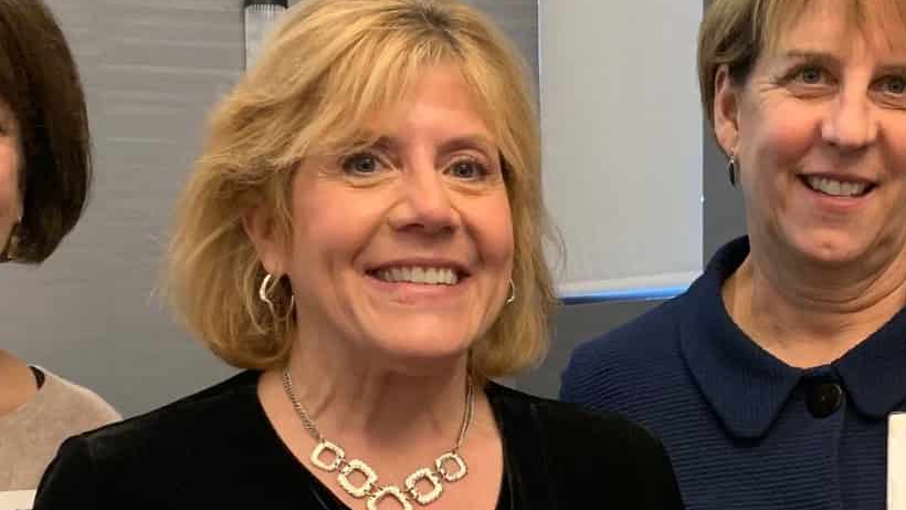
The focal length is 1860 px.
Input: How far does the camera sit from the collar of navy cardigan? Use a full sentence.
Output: The collar of navy cardigan sits 1.3 m from the camera.
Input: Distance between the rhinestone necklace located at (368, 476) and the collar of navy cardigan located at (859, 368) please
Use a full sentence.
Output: A string stretched from the rhinestone necklace located at (368, 476) to the collar of navy cardigan located at (859, 368) would measure 0.4 m.
